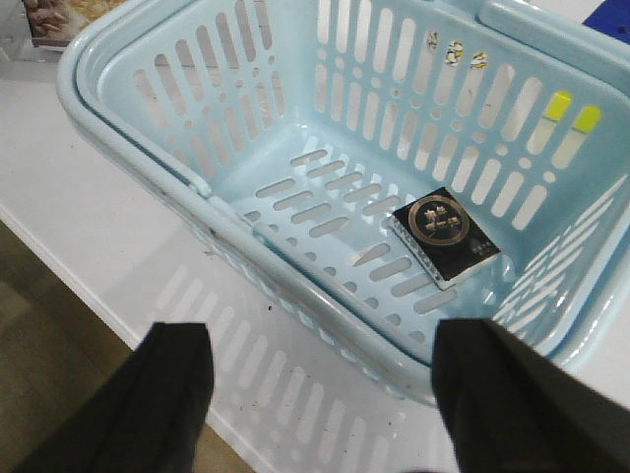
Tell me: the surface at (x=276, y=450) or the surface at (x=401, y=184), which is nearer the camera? The surface at (x=276, y=450).
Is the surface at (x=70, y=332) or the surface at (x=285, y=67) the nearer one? The surface at (x=285, y=67).
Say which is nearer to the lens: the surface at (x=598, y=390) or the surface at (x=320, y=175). The surface at (x=598, y=390).
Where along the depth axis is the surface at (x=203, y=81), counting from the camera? Around 37.0 cm.
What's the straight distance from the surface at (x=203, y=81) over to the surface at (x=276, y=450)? Around 27.6 cm.
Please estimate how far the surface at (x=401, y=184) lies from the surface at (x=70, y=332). Around 110.5 cm.
